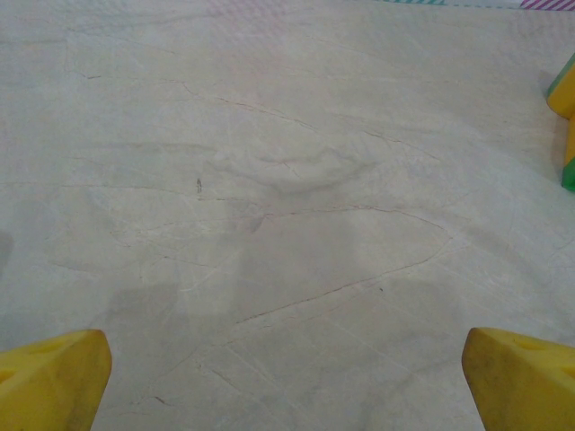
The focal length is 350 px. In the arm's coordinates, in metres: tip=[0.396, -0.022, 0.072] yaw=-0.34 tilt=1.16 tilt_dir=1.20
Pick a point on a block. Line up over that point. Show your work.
Block: at (570, 151)
Going straight down, the gripper lands at: (275, 399)
Offset right in the image ≈ 0.188 m
Offset up in the image ≈ 0.141 m
Image right, in the arm's axes = (cos(yaw), sin(yaw)) = (cos(-0.34), sin(-0.34)) = (0.943, -0.333)
Image up, in the arm's axes = (-sin(yaw), cos(yaw)) = (0.333, 0.943)
Move = offset right · image right + offset up · image up = 0.188 · (0.943, -0.333) + 0.141 · (0.333, 0.943) = (0.224, 0.070) m
New position = tip + move = (0.396, -0.022) + (0.224, 0.070) = (0.620, 0.048) m
Distance to move = √(0.224² + 0.070²) = 0.235 m
Lined up before the move (within 0.02 m)? 0.235 ≥ 0.02, so no
